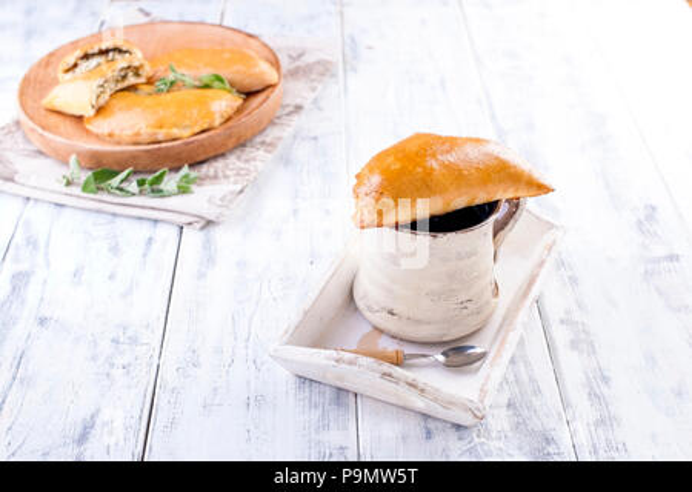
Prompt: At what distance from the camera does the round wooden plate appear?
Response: 111.5 cm

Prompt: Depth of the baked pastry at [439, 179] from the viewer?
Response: 81.3 cm

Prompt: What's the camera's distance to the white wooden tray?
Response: 87.2 cm

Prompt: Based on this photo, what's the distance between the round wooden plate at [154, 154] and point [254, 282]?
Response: 19.1 cm

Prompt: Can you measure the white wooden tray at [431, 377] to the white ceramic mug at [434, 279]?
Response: 7.3 cm

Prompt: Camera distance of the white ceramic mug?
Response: 85.8 cm

